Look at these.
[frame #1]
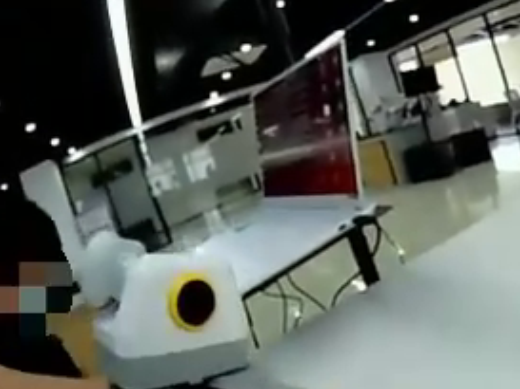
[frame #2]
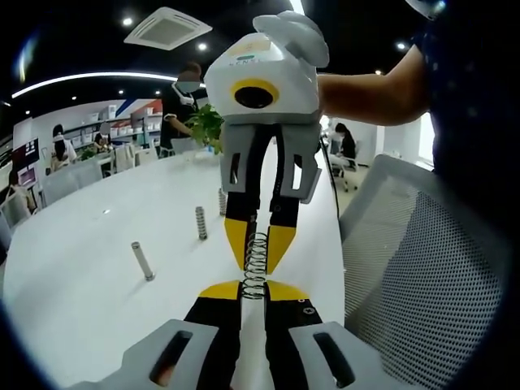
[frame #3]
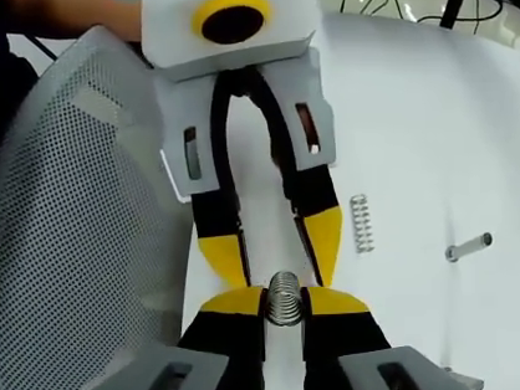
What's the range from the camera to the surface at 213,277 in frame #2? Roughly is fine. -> 0.2 m.
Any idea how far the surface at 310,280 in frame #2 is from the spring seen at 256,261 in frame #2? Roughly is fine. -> About 0.1 m apart.
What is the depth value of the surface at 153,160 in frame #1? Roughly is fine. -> Its depth is about 5.5 m.
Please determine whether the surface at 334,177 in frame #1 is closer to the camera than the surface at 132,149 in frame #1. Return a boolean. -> true
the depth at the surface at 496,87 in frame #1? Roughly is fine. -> Maybe 4.8 m.
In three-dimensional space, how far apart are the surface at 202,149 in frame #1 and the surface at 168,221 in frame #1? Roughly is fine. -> Approximately 1.1 m.
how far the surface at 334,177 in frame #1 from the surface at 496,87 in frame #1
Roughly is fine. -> It comes to 5.5 m.
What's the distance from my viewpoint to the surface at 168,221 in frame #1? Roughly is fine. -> It's roughly 5.5 m from the lens.
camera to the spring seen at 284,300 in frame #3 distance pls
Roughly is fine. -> It's about 0.1 m away.
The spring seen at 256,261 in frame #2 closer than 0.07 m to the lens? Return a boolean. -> false
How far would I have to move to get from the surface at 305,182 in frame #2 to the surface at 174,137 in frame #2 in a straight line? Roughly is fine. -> I get 1.6 m.
